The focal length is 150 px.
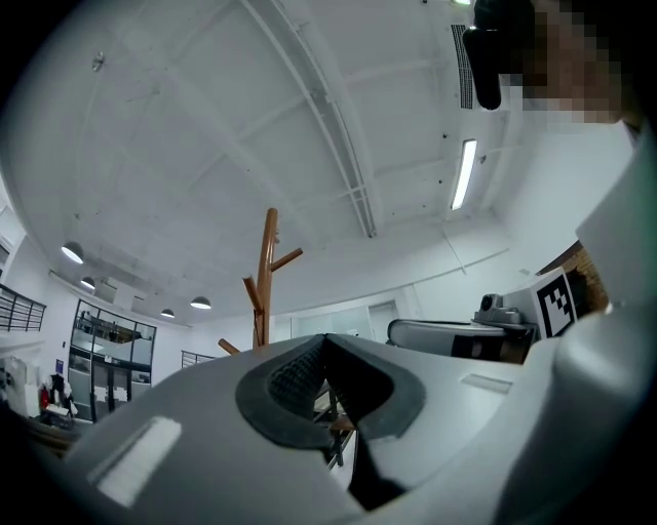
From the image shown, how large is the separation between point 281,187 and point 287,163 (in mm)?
430

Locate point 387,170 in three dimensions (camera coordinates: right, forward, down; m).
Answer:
(0.976, 2.161, -1.400)

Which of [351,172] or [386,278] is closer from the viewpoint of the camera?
[351,172]

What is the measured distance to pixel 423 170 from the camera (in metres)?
2.100

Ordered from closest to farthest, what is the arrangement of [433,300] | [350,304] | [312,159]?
[312,159]
[433,300]
[350,304]

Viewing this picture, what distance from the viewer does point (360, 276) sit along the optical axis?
3.141 meters

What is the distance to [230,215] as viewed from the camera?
2.628 meters

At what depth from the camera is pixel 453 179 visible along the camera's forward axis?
2.173 m

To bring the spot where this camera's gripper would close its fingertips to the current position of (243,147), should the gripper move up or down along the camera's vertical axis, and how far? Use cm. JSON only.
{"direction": "up", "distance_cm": 157.6}

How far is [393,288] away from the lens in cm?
280.7

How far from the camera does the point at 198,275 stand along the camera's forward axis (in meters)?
3.856

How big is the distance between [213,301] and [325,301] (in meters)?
4.551

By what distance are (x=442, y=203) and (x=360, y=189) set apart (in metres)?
1.950

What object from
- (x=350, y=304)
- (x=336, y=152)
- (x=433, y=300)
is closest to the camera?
(x=336, y=152)

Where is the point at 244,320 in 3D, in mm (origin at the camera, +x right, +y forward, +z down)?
(-2508, 4312, 1913)

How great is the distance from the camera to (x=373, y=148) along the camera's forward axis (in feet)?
6.084

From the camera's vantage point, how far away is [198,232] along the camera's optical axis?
9.153ft

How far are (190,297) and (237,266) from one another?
105.35 inches

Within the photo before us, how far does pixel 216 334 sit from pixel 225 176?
17.512ft

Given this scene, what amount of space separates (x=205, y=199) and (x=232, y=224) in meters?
0.713

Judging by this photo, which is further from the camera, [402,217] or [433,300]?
[402,217]

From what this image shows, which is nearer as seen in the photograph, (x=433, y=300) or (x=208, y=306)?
(x=433, y=300)

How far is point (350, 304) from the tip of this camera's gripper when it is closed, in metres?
4.777

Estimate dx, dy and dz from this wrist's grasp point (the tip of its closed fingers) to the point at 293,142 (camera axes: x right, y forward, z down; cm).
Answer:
(-44.1, 164.3, -161.5)

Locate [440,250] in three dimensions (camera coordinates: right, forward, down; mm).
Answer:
(2300, 2681, -167)

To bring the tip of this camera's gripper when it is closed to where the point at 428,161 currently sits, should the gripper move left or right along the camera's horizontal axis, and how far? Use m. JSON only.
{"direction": "right", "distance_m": 1.624}

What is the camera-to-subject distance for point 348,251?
347.8 centimetres
